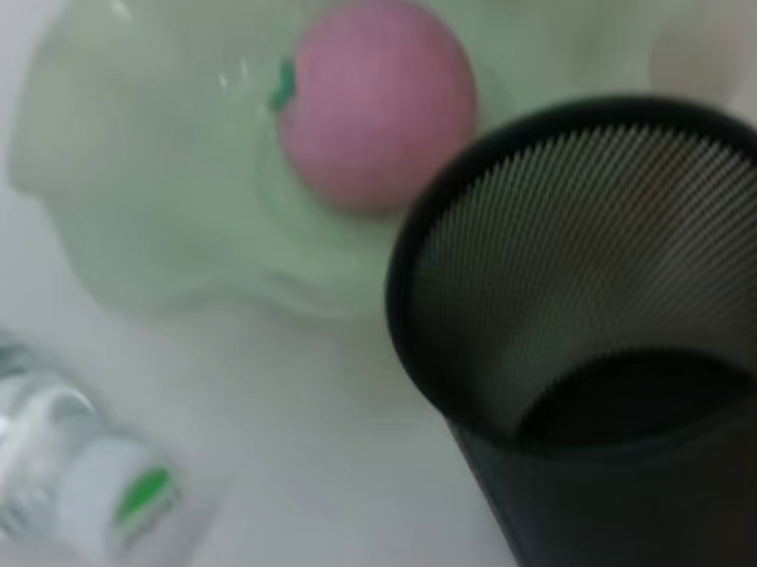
- the cap seen at (119,485) width across: 31 millimeters.
- lens-to-cap seen at (119,485) distance: 299 millimeters.
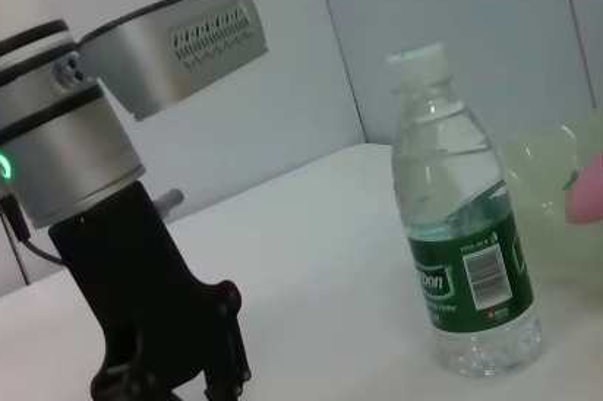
- the bottle seen at (451,192) width across: 57 millimeters.
- lens-to-bottle seen at (451,192) distance: 458 millimeters.
